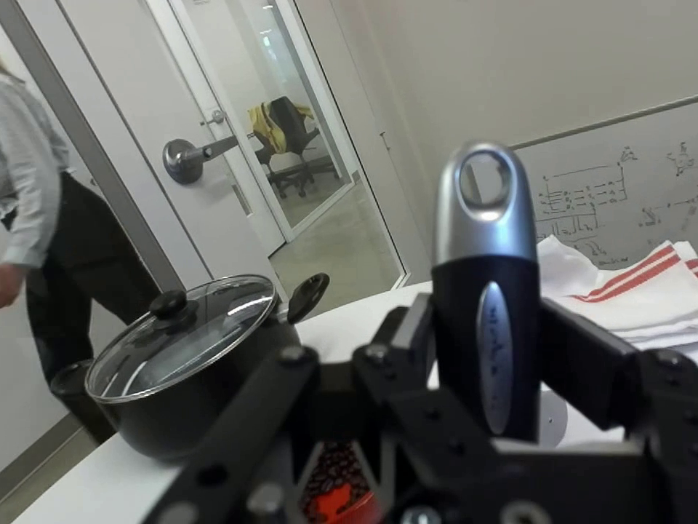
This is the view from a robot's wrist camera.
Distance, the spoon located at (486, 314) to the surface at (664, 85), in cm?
180.9 centimeters
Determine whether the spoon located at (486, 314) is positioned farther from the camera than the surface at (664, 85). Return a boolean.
false
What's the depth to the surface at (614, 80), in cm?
The surface at (614, 80) sits about 164.5 centimeters away.
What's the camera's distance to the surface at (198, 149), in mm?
1154 millimeters from the camera.
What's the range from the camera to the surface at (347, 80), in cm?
I'd estimate 185.3 centimeters.
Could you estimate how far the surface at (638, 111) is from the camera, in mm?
The surface at (638, 111) sits about 1654 millimeters away.
